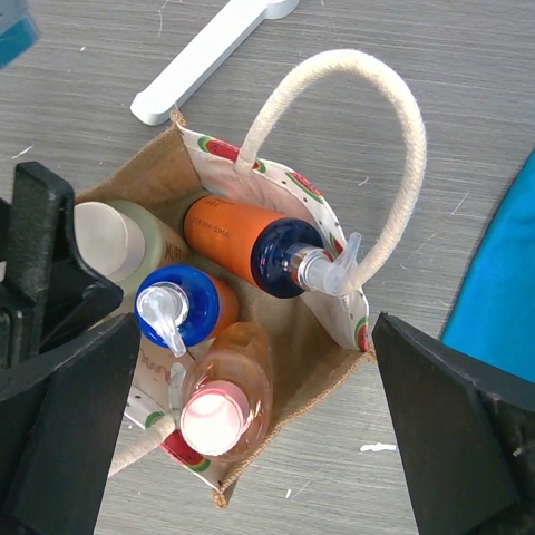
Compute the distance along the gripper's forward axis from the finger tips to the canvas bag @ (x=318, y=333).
about 13.6cm
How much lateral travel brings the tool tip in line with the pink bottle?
left: 1.4cm
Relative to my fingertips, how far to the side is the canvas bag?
right: 5.5cm
